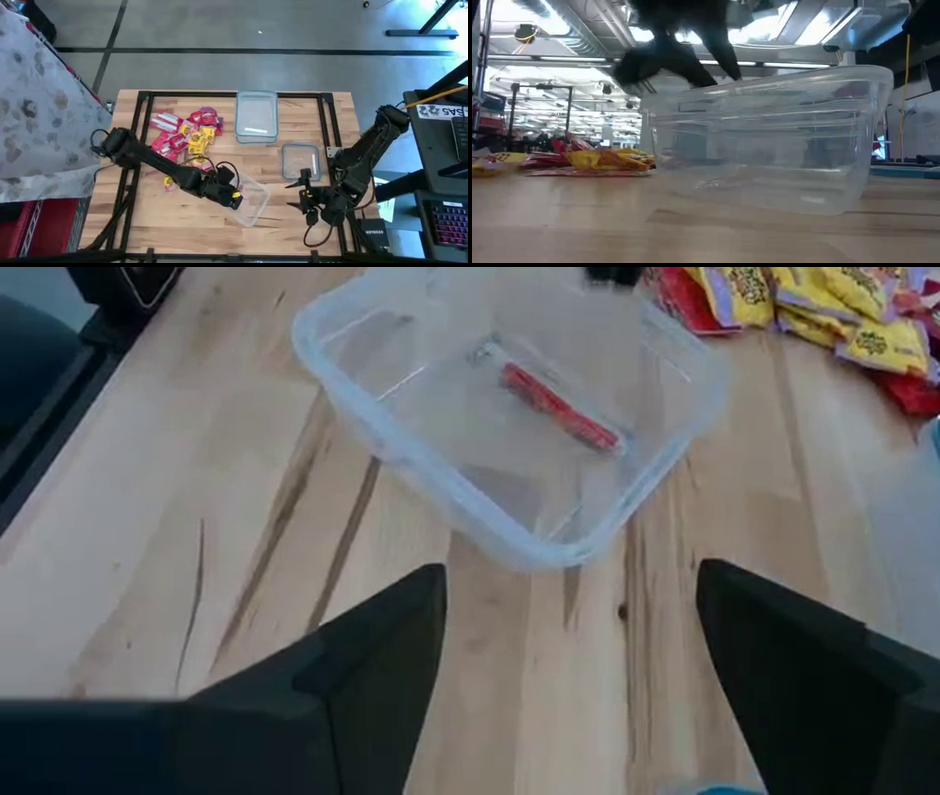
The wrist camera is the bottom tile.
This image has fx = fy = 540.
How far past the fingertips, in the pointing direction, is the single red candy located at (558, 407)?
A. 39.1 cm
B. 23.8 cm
B

